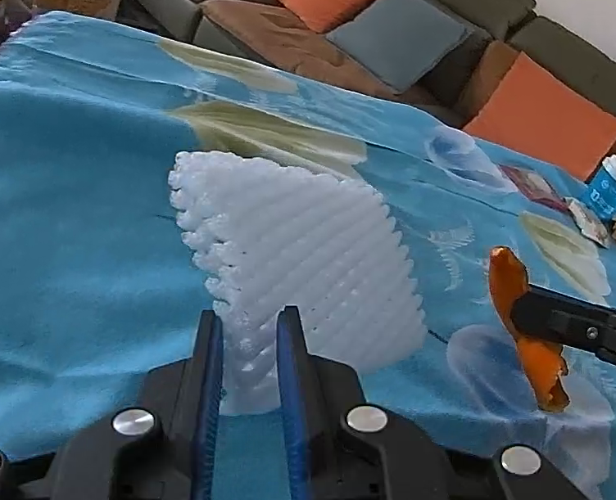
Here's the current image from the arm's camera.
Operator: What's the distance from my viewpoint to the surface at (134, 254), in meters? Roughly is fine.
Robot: About 0.20 meters.
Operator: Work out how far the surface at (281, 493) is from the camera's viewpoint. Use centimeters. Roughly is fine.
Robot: About 16 centimeters.
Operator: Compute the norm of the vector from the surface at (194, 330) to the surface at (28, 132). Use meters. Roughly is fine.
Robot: About 0.13 meters.
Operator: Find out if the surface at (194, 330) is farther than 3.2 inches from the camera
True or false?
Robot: True.
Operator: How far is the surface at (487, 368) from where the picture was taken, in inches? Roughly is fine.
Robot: About 10 inches.
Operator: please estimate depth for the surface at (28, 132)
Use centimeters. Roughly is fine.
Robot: About 21 centimeters.
